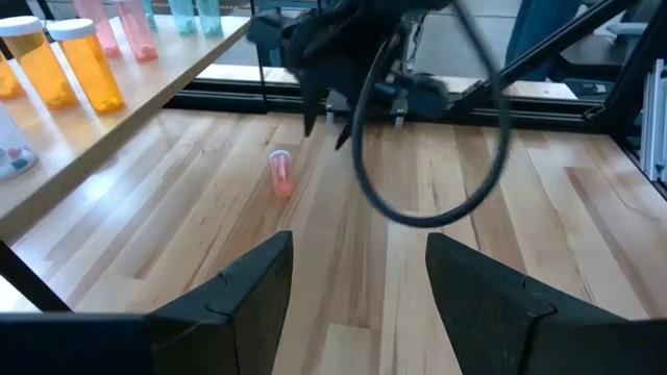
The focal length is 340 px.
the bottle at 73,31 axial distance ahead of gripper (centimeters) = 14.8
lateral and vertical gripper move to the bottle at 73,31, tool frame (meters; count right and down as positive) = -0.186, -0.079
